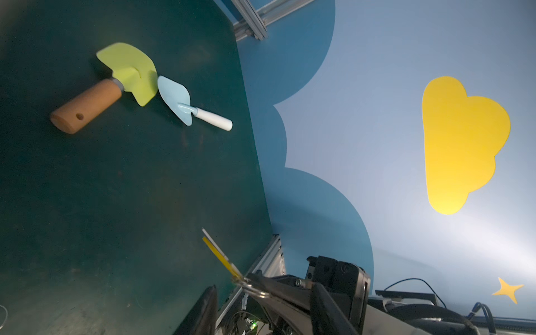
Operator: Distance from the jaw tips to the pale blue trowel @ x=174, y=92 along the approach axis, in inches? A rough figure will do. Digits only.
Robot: 12
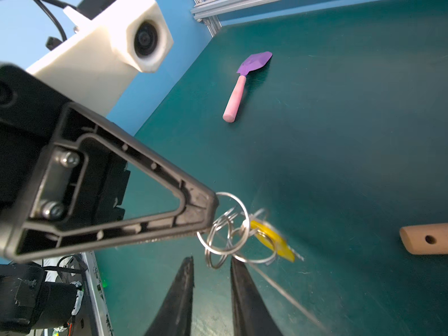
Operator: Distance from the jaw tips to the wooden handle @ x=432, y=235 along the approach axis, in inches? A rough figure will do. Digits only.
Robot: 2
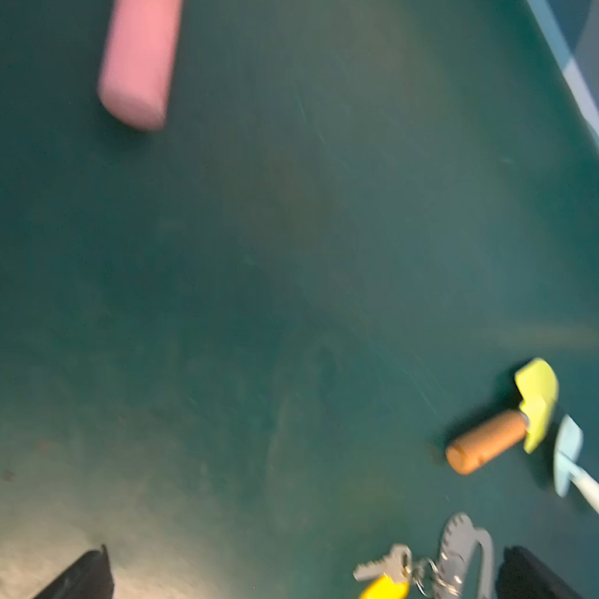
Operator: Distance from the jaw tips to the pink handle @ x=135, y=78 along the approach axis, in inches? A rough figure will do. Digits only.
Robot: 5
